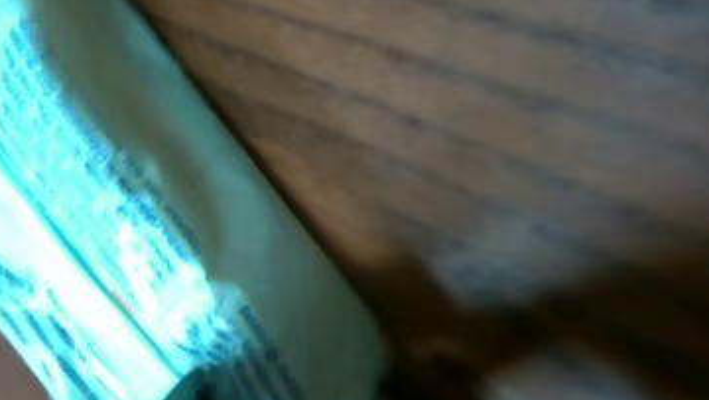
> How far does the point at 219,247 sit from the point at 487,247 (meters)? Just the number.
0.037
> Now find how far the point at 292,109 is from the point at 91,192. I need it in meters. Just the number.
0.034
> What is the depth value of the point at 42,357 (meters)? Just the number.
0.116
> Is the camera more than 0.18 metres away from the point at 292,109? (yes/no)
no
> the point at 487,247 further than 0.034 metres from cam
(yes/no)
yes
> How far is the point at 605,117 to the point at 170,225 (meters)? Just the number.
0.058
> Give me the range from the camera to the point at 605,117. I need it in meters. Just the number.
0.069
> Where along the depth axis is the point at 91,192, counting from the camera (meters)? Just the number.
0.095
